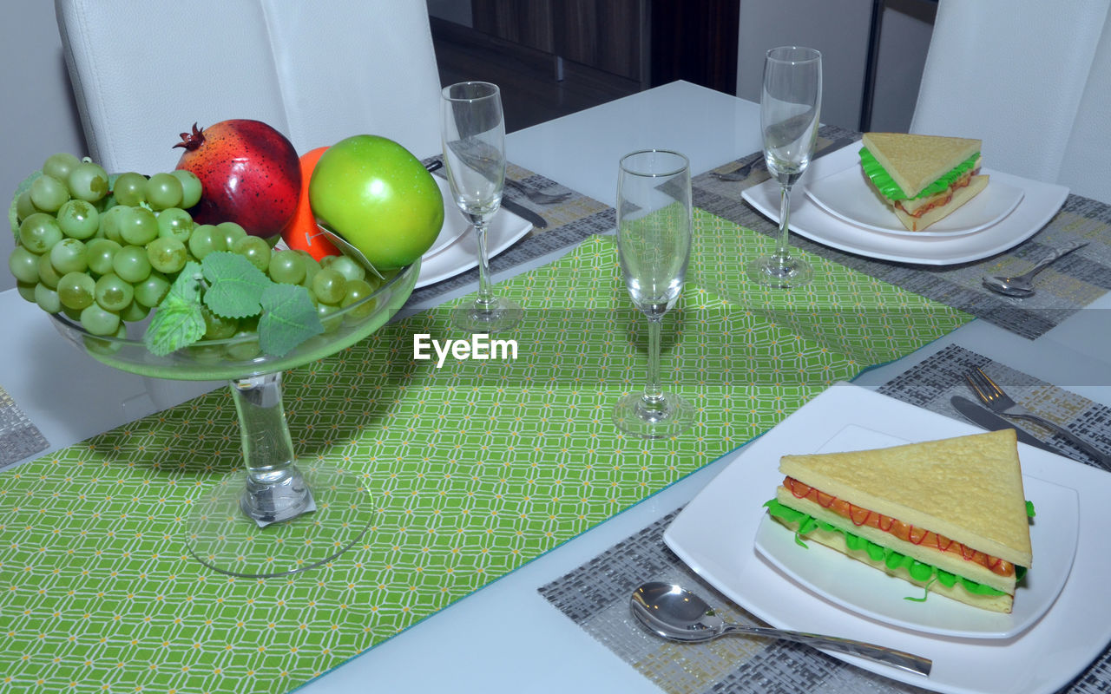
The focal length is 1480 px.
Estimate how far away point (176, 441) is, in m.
1.08
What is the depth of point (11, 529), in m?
1.00
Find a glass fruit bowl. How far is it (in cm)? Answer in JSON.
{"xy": [271, 476], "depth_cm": 101.3}
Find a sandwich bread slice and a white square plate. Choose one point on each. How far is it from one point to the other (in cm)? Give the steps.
Sandwich bread slice: pixel (919, 513), depth ≈ 87.8 cm
White square plate: pixel (903, 243), depth ≈ 129.5 cm
Offset across the image ≈ 20.8 cm
Depth offset = 129.5 - 87.8 = 41.7 cm
Distance = √(offset across the image² + depth offset²) = √(20.8² + 41.7²) = 46.6 cm
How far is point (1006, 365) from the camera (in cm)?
111.4
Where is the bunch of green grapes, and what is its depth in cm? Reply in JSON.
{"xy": [145, 250], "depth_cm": 88.2}
